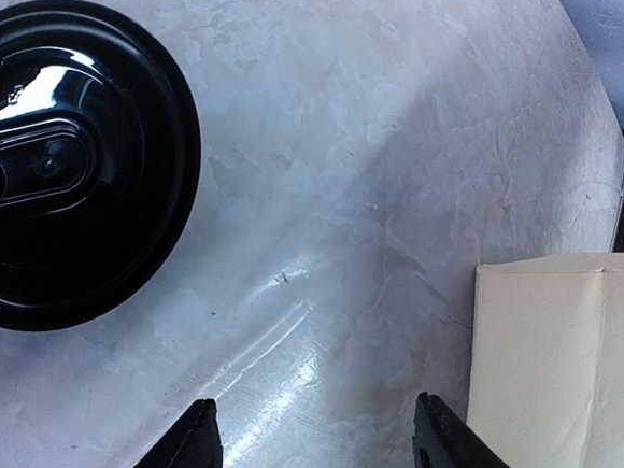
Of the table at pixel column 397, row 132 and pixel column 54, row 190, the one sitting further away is the table at pixel column 397, row 132.
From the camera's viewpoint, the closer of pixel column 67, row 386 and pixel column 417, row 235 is pixel column 67, row 386.
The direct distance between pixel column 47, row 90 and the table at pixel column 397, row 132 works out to 7 inches.
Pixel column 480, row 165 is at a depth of 10 inches.
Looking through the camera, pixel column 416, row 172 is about 9 inches away.
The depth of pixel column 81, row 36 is 3 inches.
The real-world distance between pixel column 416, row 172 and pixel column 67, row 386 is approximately 8 inches.
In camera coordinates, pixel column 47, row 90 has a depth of 3 inches.
